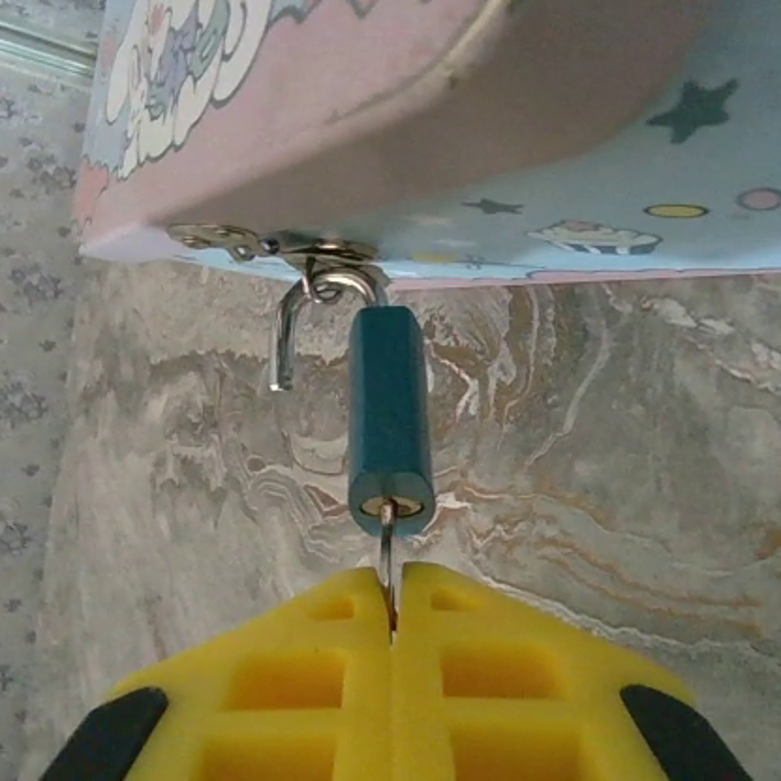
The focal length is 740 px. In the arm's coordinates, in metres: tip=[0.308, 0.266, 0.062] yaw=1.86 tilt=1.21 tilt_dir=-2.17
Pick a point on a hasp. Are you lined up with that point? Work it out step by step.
Hasp: pixel (254, 243)
Going straight down, the gripper lands at: (640, 604)
Offset right in the image ≈ -0.009 m
Offset up in the image ≈ 0.052 m
Image right, in the arm's axes = (cos(yaw), sin(yaw)) = (cos(1.86), sin(1.86)) = (-0.285, 0.958)
Image up, in the arm's axes = (-sin(yaw), cos(yaw)) = (-0.958, -0.285)
Move = offset right * image right + offset up * image up = -0.009 * (-0.285, 0.958) + 0.052 * (-0.958, -0.285) = (-0.047, -0.023) m
Goal = tip + move = (0.308, 0.266) + (-0.047, -0.023) = (0.261, 0.243) m
Length of the move = sqrt((-0.047)^2 + (-0.023)^2) = 0.052 m
Lined up (within 0.02 m)? 0.052 >= 0.02, so no
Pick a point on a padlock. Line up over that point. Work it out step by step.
Padlock: pixel (387, 425)
Going straight down, the gripper lands at: (640, 604)
Offset right in the image ≈ 0.008 m (measured parallel to the ground, though from here the point appears left of the landing spot)
Offset up in the image ≈ 0.021 m
Image right, in the arm's axes = (cos(yaw), sin(yaw)) = (cos(1.86), sin(1.86)) = (-0.285, 0.958)
Image up, in the arm's axes = (-sin(yaw), cos(yaw)) = (-0.958, -0.285)
Move = offset right * image right + offset up * image up = 0.008 * (-0.285, 0.958) + 0.021 * (-0.958, -0.285) = (-0.022, 0.002) m
Goal = tip + move = (0.308, 0.266) + (-0.022, 0.002) = (0.286, 0.268) m
Length of the move = sqrt((-0.022)^2 + 0.002^2) = 0.022 m
Lined up before moving (within 0.02 m)? 0.022 >= 0.02, so no
